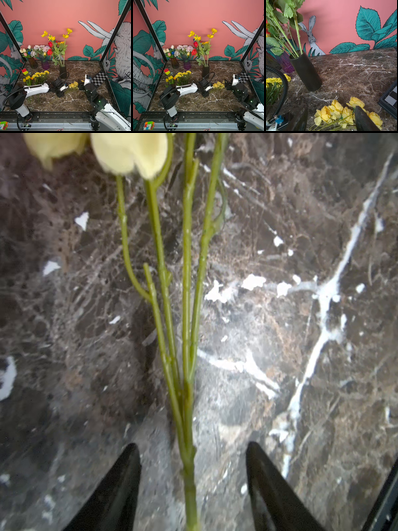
- How far is the green stems near (x=187, y=341) from the end effector fingertips?
- 5.3 cm
